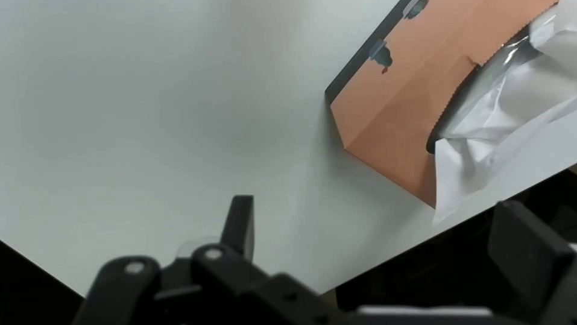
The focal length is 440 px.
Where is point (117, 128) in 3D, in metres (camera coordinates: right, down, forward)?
(-0.179, -0.036, 0.465)

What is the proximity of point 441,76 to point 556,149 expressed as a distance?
0.931 feet

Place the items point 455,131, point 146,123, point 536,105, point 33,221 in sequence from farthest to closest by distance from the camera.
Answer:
point 33,221
point 146,123
point 455,131
point 536,105

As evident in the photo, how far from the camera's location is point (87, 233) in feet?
1.757

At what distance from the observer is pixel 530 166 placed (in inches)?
20.72

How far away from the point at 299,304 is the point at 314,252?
1.644 feet

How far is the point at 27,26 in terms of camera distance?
1.331ft

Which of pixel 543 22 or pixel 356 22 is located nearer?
pixel 543 22

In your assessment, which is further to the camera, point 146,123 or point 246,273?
point 146,123

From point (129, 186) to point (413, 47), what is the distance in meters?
0.342

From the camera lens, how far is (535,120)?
25.0cm

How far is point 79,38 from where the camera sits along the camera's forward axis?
41.4cm

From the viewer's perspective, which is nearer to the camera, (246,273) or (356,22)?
(246,273)

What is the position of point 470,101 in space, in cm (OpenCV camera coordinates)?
(13.8, -4.6, 33.5)

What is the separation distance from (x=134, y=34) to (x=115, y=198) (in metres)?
0.195

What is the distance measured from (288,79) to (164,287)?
36.1 cm

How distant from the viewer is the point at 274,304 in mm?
88

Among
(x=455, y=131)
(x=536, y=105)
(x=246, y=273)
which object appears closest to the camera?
(x=246, y=273)

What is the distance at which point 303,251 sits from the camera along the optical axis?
57.8 cm

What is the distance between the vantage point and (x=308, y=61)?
44.2cm

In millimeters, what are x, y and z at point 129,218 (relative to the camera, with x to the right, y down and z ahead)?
(-189, 67, 529)

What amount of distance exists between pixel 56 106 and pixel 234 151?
185 mm

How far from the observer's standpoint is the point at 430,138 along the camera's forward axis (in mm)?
350
